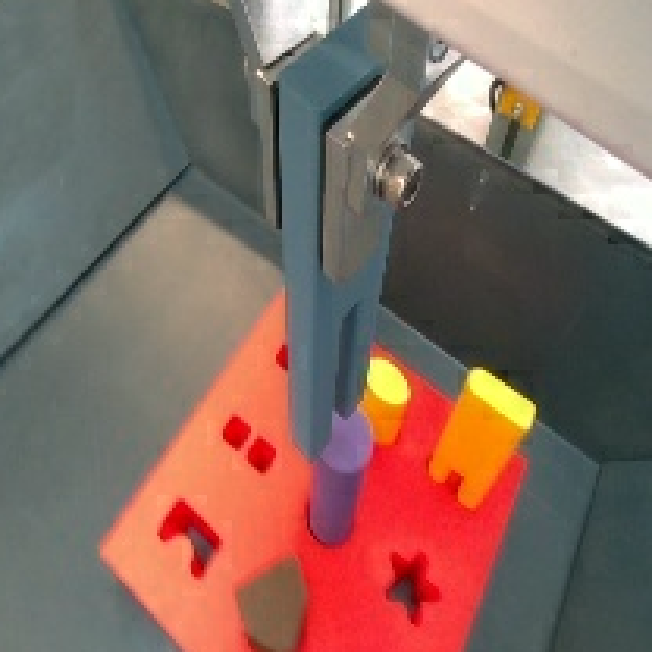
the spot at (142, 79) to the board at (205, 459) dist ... 349 mm.
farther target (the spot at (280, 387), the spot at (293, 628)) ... The spot at (280, 387).
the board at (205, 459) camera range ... 369 mm.
